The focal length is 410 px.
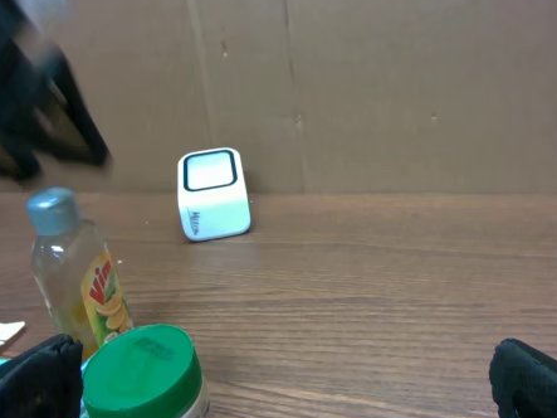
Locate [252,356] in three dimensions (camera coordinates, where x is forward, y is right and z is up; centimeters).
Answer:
(34.9, -2.2, -12.6)

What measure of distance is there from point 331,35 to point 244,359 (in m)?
0.42

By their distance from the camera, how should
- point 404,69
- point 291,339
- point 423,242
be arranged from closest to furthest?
point 291,339, point 423,242, point 404,69

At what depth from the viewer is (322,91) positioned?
1.902 ft

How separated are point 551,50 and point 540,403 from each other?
0.54m

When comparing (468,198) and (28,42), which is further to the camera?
(468,198)

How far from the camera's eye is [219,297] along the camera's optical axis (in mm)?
430

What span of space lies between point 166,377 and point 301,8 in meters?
0.48

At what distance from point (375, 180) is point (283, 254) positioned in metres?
0.21

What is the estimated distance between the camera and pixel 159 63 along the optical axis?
2.096 ft

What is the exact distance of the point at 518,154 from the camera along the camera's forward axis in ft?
1.76

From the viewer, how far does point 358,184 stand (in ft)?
2.05

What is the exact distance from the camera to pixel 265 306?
407 mm

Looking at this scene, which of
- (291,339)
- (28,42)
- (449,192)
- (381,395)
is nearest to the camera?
(28,42)

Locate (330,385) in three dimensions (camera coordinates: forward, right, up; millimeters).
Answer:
(309, 40, -135)

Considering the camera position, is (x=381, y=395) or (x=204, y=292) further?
(x=204, y=292)

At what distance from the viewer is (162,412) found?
0.733 feet

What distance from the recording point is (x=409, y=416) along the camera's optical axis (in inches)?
10.91

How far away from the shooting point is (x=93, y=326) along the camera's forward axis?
30.9 cm

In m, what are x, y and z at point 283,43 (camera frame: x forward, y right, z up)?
(0.567, 0.008, 0.231)

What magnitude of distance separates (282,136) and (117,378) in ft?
1.50

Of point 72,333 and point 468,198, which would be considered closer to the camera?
point 72,333

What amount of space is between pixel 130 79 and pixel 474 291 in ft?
1.93
